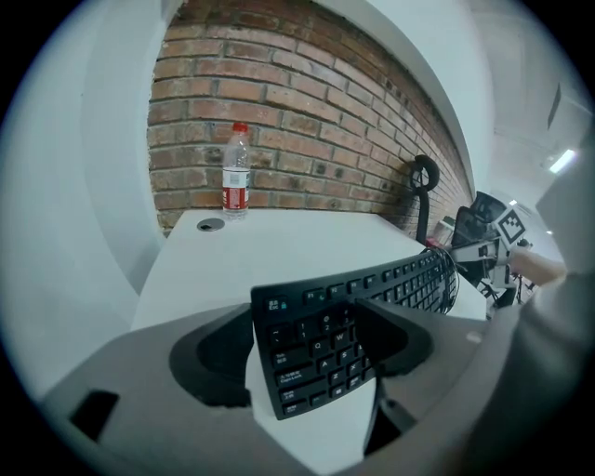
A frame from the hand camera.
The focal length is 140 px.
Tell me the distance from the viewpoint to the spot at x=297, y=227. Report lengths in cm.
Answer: The spot at x=297, y=227 is at a depth of 37.5 cm.
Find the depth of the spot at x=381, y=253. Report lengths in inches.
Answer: The estimated depth of the spot at x=381, y=253 from the camera is 13.6 in.
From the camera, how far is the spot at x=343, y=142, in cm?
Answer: From the lens, the spot at x=343, y=142 is about 40.9 cm away.
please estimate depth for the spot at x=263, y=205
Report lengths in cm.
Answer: From where the picture was taken, the spot at x=263, y=205 is about 42.7 cm away.
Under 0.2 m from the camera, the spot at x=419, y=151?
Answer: no
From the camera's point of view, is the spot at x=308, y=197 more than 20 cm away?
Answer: yes
